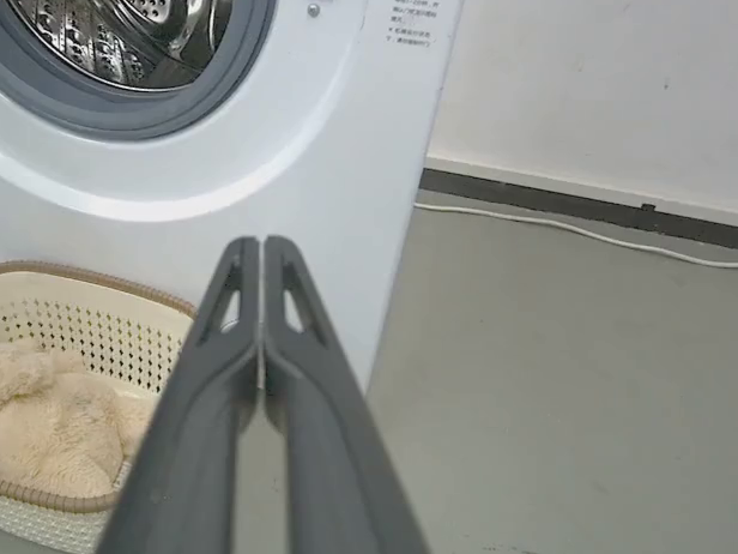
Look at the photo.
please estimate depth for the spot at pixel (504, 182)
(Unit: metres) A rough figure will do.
1.06
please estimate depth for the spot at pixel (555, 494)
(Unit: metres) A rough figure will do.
0.69
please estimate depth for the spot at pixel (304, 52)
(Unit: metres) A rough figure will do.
0.43
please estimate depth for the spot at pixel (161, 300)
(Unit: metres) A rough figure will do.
0.59
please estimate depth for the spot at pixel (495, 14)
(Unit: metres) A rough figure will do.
0.89
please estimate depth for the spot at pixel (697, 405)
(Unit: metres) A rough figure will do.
0.81
